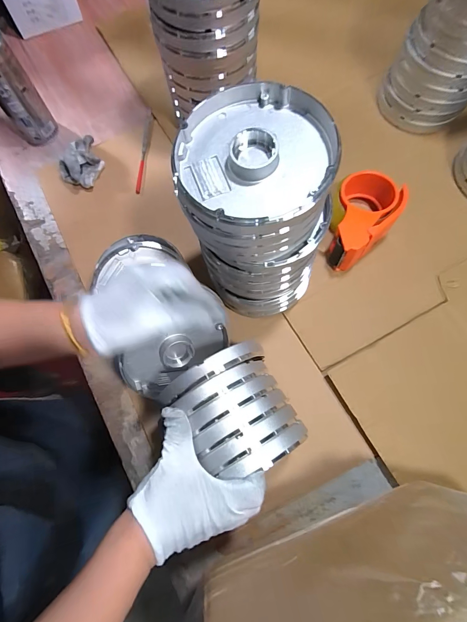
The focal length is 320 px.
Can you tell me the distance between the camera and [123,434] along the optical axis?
429 millimetres

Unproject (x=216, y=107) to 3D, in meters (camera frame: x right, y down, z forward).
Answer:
(-0.016, -0.182, 0.299)

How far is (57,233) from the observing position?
20.17 inches

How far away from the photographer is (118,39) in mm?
642

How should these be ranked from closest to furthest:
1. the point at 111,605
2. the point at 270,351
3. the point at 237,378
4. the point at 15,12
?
the point at 111,605 → the point at 237,378 → the point at 270,351 → the point at 15,12

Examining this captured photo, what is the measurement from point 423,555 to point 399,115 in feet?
1.996

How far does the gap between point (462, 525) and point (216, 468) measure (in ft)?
0.647

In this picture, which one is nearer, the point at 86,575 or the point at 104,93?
the point at 86,575

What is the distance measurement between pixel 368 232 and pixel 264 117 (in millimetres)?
216

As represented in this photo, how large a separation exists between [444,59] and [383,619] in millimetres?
646

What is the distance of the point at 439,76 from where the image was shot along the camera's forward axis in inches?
19.31

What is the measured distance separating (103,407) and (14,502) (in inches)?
6.37

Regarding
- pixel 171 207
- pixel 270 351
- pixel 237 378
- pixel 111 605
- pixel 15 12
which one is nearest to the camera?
pixel 111 605

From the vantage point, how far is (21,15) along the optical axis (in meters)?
0.593

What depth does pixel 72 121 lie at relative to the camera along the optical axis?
58.2 cm

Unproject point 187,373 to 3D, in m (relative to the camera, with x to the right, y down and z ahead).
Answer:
(-0.047, 0.064, 0.315)

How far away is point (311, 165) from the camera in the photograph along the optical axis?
0.276m

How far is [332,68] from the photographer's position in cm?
64.4

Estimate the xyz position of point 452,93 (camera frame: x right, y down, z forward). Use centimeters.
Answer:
(31.6, -31.4, 49.9)

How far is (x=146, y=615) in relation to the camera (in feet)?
3.189

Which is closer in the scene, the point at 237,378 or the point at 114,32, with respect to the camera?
the point at 237,378

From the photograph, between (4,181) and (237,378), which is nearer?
(237,378)

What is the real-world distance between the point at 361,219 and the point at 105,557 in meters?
0.467
